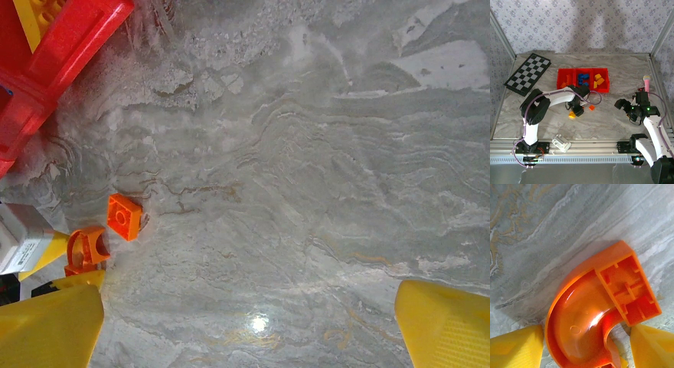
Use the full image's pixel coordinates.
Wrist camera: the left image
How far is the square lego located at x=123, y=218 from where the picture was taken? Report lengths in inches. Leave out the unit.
10.3

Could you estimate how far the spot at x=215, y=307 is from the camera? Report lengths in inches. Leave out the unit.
9.4

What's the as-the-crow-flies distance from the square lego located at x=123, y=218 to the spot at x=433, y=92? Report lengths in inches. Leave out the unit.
9.5

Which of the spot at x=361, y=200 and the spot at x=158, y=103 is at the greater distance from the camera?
spot at x=158, y=103

